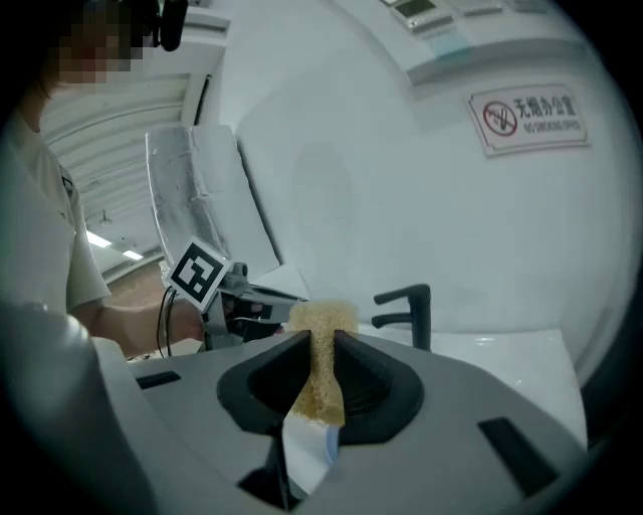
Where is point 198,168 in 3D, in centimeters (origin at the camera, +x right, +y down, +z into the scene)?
(-42.8, -30.6, 39.0)

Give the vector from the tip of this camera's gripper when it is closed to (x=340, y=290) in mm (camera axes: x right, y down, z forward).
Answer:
(61, 50, 364)

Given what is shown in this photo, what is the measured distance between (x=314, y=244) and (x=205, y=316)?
357mm

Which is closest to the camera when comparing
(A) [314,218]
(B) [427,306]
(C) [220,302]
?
(C) [220,302]

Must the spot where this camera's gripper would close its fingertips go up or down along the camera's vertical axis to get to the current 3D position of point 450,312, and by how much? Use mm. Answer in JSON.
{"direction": "down", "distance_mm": 76}

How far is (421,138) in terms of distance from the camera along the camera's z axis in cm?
21.1

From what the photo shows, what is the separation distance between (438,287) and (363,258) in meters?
0.193

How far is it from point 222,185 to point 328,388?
0.622 meters

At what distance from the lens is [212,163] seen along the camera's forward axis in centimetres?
42.5

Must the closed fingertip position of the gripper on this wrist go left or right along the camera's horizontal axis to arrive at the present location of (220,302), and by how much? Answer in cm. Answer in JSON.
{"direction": "left", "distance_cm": 11.3}

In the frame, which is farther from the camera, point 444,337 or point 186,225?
point 186,225

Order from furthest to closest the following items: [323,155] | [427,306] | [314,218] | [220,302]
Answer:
[314,218], [323,155], [427,306], [220,302]

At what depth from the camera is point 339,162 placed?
1.083ft

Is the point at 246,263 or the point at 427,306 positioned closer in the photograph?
the point at 427,306

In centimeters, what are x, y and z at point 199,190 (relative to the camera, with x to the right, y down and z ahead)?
(-40.8, -22.1, 39.6)

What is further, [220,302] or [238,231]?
[238,231]

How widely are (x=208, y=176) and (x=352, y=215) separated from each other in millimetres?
505

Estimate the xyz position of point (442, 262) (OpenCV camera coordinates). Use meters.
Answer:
(0.247, 0.009, 0.266)

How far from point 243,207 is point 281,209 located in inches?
6.00

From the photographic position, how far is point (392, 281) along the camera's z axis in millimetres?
355

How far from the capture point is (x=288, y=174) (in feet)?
1.407

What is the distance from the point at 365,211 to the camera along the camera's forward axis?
0.342m

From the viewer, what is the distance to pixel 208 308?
0.150 m

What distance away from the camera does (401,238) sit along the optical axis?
0.310 metres

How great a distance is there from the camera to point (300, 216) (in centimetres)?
46.2

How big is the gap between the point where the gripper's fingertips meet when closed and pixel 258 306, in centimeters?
10.7

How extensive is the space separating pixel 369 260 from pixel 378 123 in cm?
31.5
